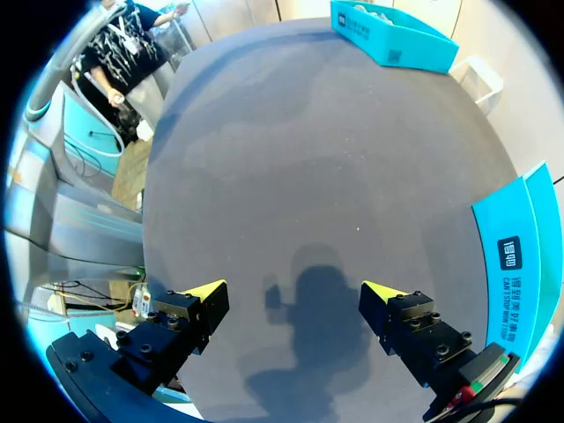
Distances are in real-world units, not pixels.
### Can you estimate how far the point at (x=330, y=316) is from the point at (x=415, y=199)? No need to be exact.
22 cm

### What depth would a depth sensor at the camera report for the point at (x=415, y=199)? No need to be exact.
25 cm

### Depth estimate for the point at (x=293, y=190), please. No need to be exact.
27 cm

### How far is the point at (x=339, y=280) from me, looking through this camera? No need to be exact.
24 cm

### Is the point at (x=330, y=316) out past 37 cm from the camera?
No

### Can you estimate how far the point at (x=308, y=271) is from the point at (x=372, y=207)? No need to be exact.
13 cm

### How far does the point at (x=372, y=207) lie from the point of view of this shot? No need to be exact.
25 cm

